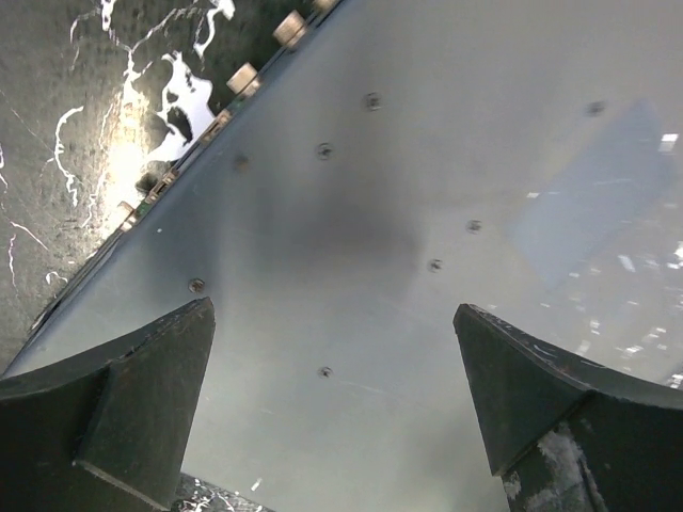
Need the closer of the surface at <330, 462> and the surface at <123, 105> to the camera.
[1] the surface at <330, 462>
[2] the surface at <123, 105>
2
Report the depth value at the surface at <329, 217>.
[1] 16 cm
[2] 8 cm
1
How far back from the lens is the surface at <305, 125>?
[1] 8 cm
[2] 24 cm
[3] 14 cm
3
For the log: distance between the surface at <330, 462> and the surface at <275, 291>?
[1] 6 cm
[2] 19 cm
[3] 34 cm
[4] 10 cm
4
Does the gap between the lens and the surface at <369, 467> exceed 30 cm?
[1] No
[2] Yes
1
distance from the surface at <123, 105> to the surface at <369, 467>?
[1] 39 cm
[2] 11 cm
[3] 21 cm
[4] 75 cm
3
